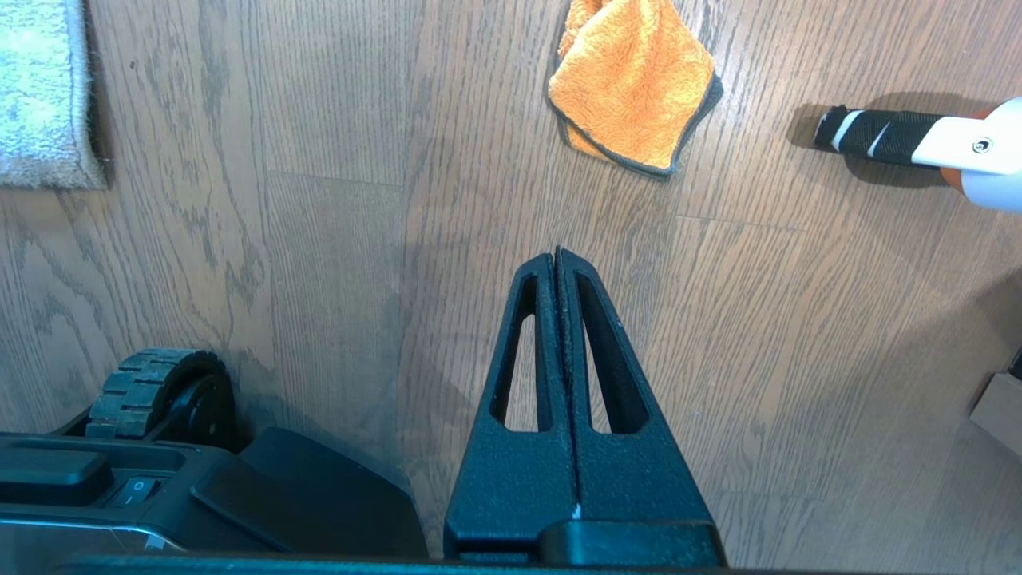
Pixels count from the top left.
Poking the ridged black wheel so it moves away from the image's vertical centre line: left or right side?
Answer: right
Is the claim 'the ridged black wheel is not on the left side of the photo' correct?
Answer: no
